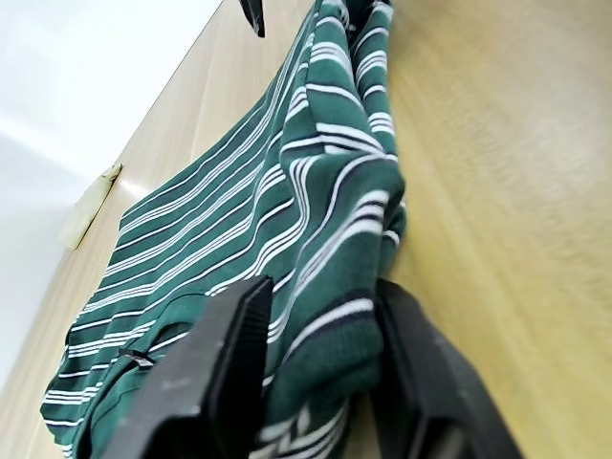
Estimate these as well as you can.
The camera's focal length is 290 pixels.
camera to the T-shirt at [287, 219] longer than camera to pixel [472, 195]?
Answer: Yep
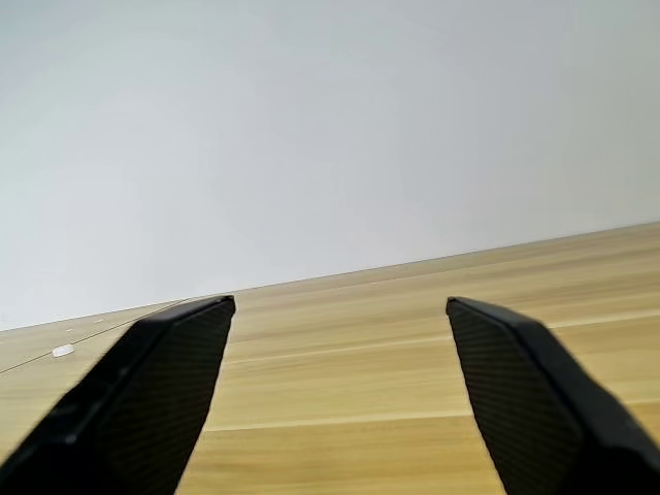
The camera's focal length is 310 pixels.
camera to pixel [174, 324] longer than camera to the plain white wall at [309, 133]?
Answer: Nope
